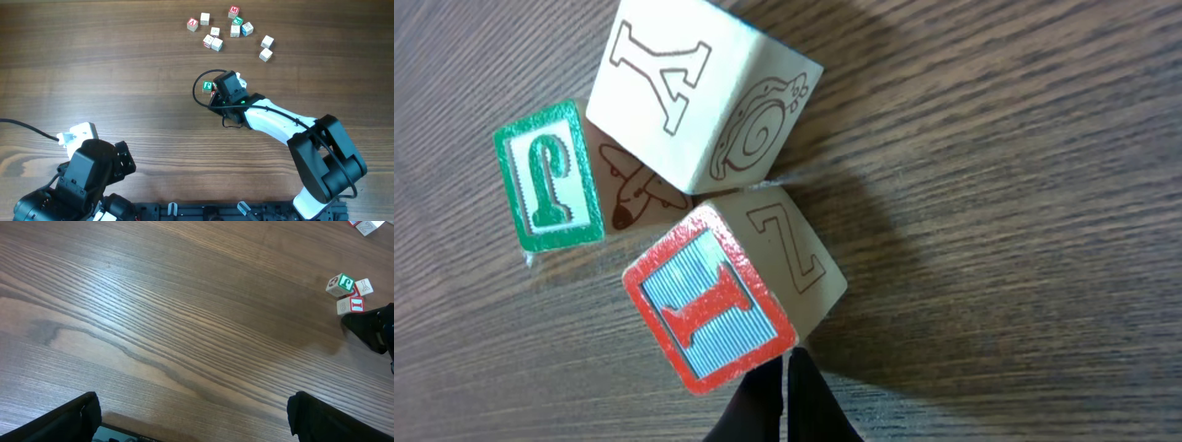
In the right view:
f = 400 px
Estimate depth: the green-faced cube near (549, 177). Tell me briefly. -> 8.6cm.
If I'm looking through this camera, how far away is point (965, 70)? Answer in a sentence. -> The camera is 7.6cm from point (965, 70).
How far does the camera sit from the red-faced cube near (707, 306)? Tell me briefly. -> About 7.6cm.
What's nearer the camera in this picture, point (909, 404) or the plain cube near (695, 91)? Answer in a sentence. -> The plain cube near (695, 91) is closer.
